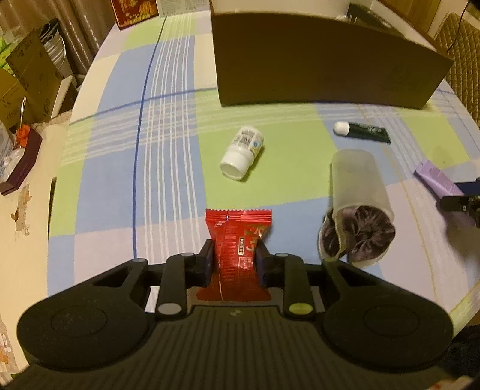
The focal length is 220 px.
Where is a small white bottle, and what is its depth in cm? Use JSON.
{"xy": [247, 142], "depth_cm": 19.9}
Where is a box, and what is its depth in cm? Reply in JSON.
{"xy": [277, 50], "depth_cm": 18.6}
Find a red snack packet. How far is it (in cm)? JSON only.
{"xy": [235, 230], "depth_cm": 14.8}
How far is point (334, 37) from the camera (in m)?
0.17
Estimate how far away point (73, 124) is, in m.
0.26
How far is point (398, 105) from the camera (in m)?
0.26
